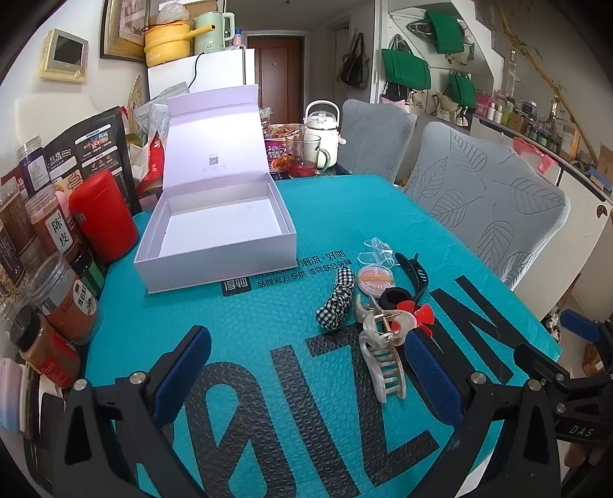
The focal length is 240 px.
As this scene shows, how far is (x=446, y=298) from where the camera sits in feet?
0.93

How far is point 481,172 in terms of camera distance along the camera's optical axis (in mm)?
424

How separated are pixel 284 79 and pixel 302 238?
153.78 inches

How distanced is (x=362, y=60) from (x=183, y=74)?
1.71m

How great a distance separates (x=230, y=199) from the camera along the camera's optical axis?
0.46 m

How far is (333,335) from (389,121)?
827 millimetres

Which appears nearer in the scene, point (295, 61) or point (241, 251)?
point (241, 251)

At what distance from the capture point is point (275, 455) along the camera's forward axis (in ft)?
0.49

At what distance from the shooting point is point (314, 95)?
2.94 m

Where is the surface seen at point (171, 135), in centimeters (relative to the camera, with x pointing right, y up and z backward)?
(-30.5, 28.2, -41.9)

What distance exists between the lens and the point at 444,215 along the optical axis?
507 millimetres

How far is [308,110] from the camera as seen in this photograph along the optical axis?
0.56 m

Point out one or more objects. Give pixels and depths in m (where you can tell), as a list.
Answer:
- black clip (415, 272): 0.297 m
- open white box (214, 230): 0.386 m
- glass cup (306, 153)
- checked scrunchie (335, 298): 0.247 m
- teal mat (268, 337): 0.244 m
- white kettle (322, 130): 0.559 m

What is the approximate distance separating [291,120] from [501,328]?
4.14 m

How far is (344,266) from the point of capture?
12.98 inches

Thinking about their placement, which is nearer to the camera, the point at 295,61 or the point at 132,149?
the point at 132,149

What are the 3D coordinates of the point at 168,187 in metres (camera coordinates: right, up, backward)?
(-0.272, 0.142, -0.394)

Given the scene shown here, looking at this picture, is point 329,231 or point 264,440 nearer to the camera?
point 264,440
